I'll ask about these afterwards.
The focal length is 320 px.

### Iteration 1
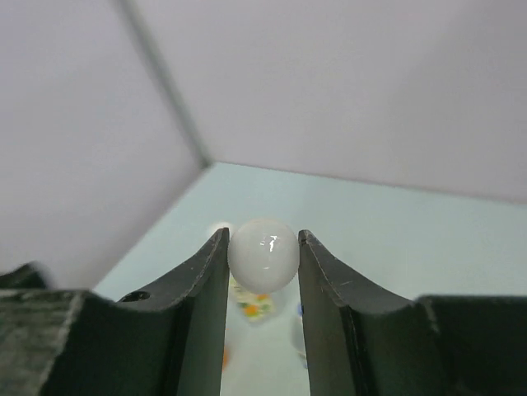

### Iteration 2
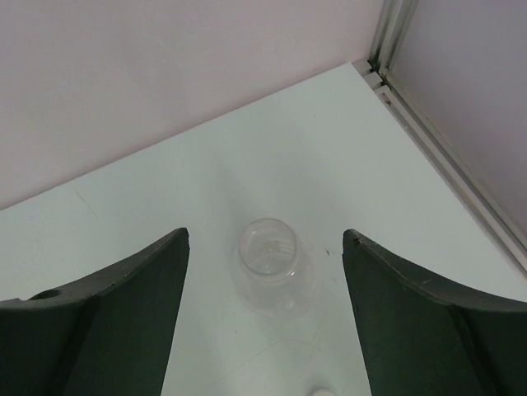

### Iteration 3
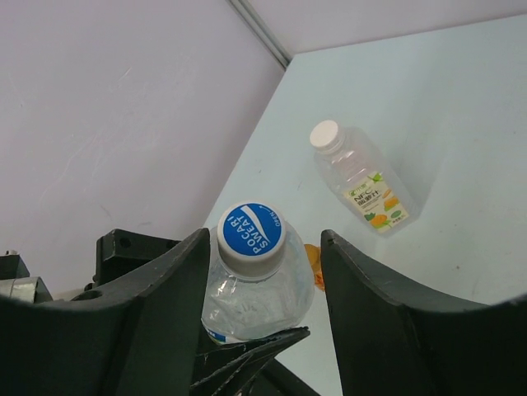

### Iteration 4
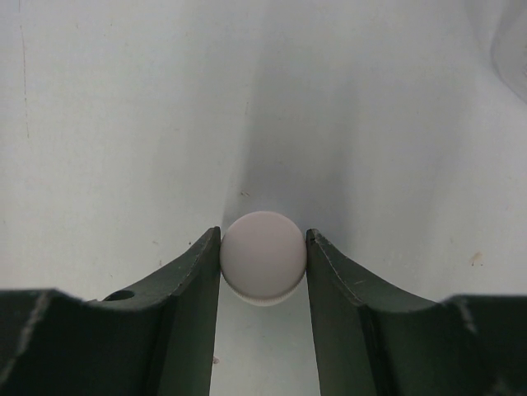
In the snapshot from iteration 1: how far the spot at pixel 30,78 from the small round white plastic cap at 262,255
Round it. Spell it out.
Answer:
Eighty-one centimetres
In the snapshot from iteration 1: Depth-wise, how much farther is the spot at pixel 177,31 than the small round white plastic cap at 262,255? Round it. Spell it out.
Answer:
Sixty-six centimetres
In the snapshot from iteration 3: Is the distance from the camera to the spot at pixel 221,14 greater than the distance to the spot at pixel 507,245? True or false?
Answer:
True
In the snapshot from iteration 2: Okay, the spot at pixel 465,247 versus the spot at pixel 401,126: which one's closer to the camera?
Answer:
The spot at pixel 465,247
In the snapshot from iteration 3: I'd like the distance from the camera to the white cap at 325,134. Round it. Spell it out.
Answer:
Thirty-eight centimetres
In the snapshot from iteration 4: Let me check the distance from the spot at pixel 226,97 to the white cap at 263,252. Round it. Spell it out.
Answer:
Eight centimetres
